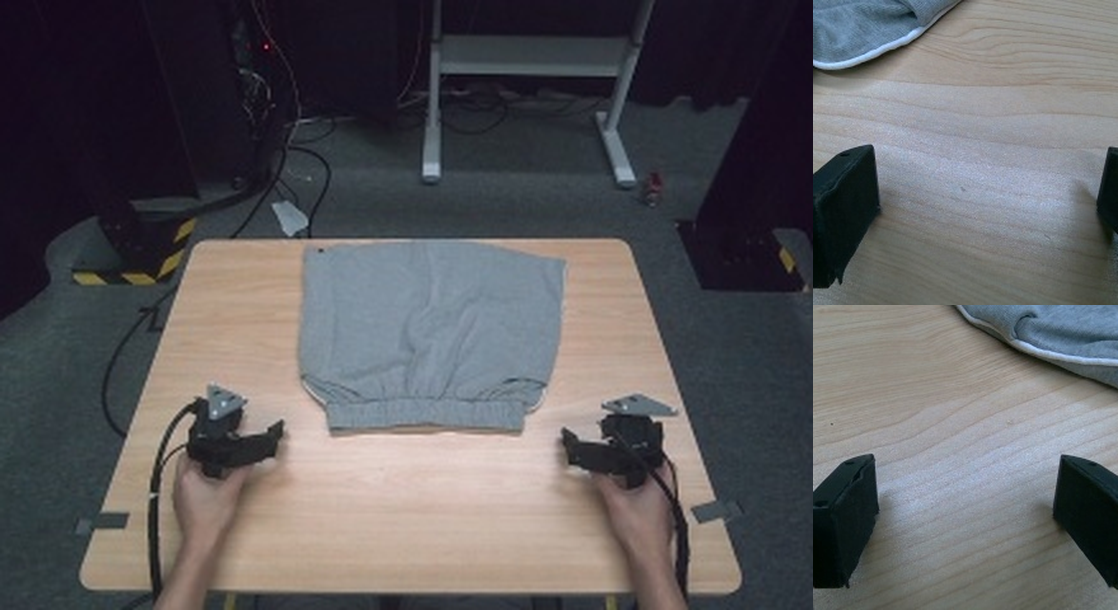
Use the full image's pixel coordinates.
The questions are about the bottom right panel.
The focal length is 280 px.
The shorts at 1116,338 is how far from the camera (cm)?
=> About 14.3cm.
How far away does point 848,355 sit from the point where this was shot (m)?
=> About 0.144m.
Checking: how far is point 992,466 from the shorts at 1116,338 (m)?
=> About 0.093m.
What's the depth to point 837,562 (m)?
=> About 0.064m.
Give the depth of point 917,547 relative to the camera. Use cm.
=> About 9.8cm.
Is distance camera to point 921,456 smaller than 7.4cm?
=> No.
